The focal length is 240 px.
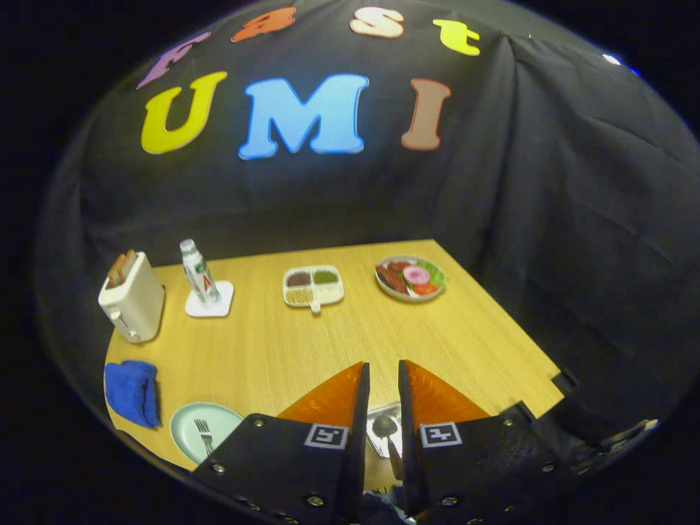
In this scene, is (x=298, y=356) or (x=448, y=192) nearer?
(x=298, y=356)

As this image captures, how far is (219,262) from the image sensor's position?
0.691 m

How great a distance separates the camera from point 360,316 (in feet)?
1.798

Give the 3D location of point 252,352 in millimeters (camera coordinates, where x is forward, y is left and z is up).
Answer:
(425, 210, -209)

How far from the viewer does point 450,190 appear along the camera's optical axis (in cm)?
69.4

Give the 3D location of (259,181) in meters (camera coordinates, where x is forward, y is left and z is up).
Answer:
(0.567, 0.254, 0.248)

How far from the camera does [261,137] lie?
49.4 centimetres

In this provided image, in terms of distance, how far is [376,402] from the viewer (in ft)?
1.108

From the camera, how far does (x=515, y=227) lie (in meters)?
0.684

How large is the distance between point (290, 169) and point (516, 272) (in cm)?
86.0

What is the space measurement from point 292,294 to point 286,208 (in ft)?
0.899

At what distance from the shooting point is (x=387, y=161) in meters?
0.604

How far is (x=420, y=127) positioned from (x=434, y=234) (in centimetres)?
42.6

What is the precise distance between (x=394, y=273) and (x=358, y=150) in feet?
1.344

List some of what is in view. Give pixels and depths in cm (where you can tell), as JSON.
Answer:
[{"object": "spoon", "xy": [385, 430], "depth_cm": 27.9}, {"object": "plate", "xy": [188, 430]}, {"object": "tabletop", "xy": [280, 343], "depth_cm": 45.9}]

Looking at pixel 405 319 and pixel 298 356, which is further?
pixel 405 319

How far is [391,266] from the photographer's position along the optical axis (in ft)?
2.263
